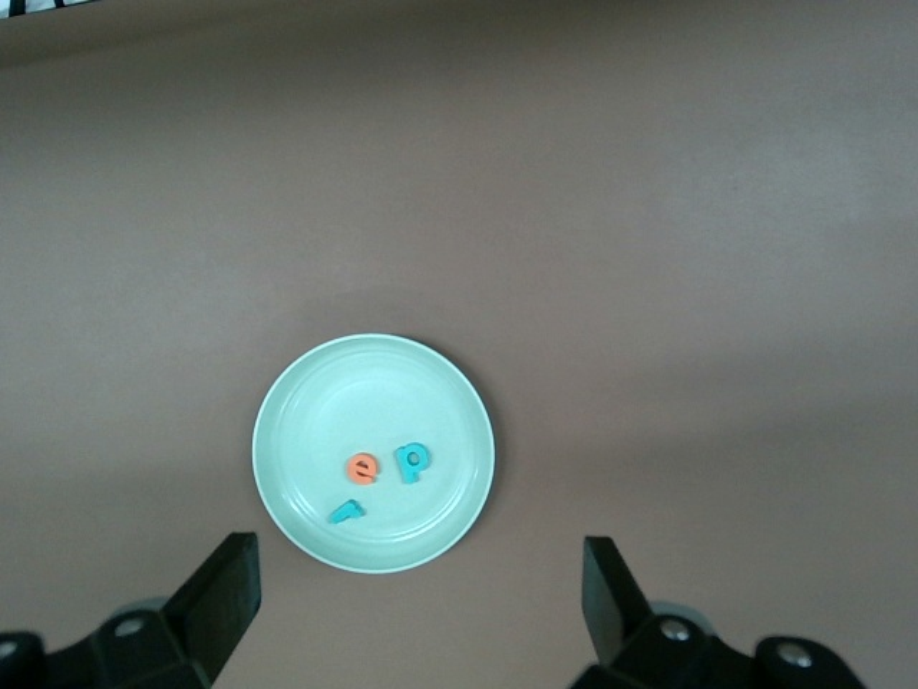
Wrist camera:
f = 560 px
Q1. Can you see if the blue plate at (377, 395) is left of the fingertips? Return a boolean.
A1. True

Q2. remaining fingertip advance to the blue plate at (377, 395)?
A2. 30.7 centimetres.

